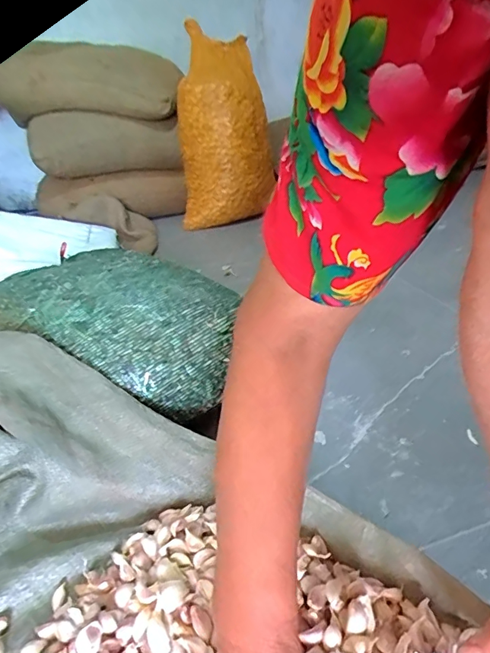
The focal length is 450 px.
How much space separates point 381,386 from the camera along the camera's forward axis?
729 mm

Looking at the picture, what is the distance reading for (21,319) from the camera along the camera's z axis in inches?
25.66

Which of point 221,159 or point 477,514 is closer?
point 477,514

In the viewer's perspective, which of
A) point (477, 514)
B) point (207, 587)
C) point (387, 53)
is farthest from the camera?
point (477, 514)

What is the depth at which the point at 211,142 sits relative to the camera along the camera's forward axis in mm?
1292

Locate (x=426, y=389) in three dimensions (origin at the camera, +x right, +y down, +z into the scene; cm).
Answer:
(28.1, 9.7, 69.1)

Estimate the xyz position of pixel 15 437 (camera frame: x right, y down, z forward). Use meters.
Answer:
(-0.278, 0.134, 0.543)

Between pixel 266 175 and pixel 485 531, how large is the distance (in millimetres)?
1223

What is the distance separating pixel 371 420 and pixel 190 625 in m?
0.37

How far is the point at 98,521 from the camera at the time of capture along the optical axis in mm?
549

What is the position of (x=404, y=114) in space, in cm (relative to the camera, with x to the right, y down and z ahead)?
(7.4, -9.9, 20.8)

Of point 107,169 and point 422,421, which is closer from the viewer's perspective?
point 422,421

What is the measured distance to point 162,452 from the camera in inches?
21.07

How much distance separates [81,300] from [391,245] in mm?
474

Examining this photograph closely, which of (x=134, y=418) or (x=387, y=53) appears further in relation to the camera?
(x=134, y=418)

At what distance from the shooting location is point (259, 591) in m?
0.29

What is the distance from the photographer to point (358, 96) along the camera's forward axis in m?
0.21

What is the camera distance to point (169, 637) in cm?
40.1

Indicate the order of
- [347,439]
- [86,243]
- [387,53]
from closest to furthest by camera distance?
1. [387,53]
2. [347,439]
3. [86,243]

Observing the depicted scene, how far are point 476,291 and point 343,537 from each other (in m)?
0.35

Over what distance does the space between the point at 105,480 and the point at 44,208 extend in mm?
895

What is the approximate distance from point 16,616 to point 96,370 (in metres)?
0.27

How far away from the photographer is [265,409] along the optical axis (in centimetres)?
33.2
